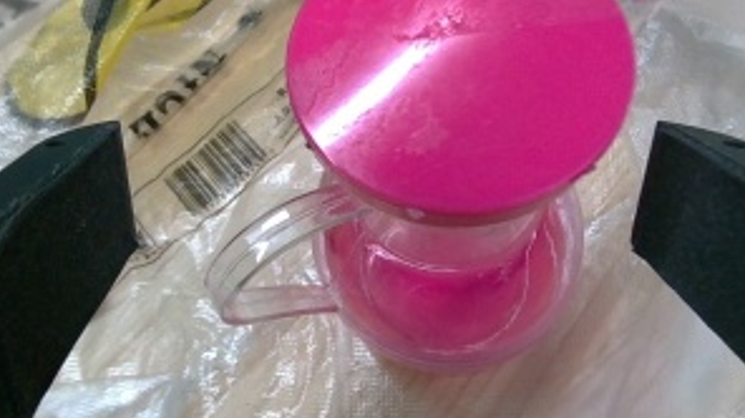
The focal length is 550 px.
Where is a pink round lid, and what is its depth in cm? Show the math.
Position in the image: (461, 56)
Edges: (288, 73), (632, 73)
Apparent size = 632 − 288 = 344 px
True size ≈ 4.1 cm
Depth = focal length × true size ÷ apparent size = 550 × 4.1 ÷ 344 = 6.6 cm
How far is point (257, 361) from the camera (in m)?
0.17
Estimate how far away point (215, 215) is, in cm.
19.2
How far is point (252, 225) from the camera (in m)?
0.18
